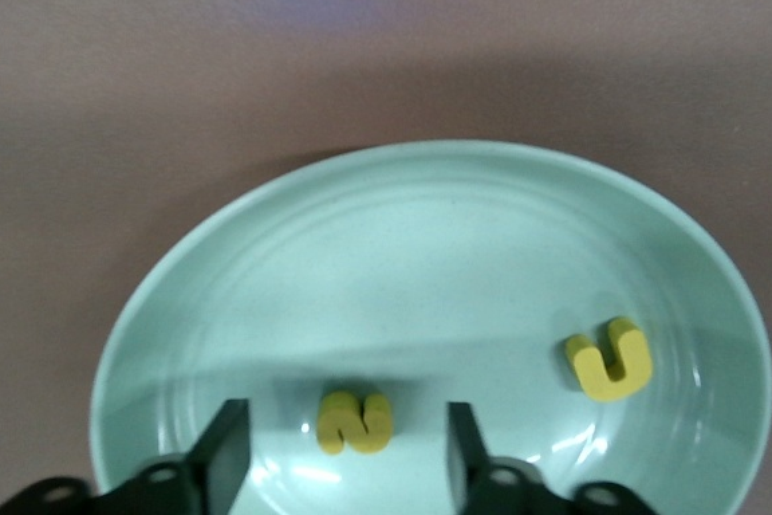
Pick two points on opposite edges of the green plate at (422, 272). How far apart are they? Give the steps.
Physical size ~ 17.9 cm
Opposite edges: (106, 349), (768, 349)
Size in the image = 768 - 106 = 662 px
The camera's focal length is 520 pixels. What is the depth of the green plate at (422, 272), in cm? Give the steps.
Distance = focal length * physical size / size in the image = 520 * 17.9 / 662 = 14.1 cm
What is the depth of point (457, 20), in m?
0.134
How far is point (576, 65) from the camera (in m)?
0.139
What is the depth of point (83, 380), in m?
0.170
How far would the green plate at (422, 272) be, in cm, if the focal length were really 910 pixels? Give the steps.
Distance = focal length * physical size / size in the image = 910 * 17.9 / 662 = 24.6 cm
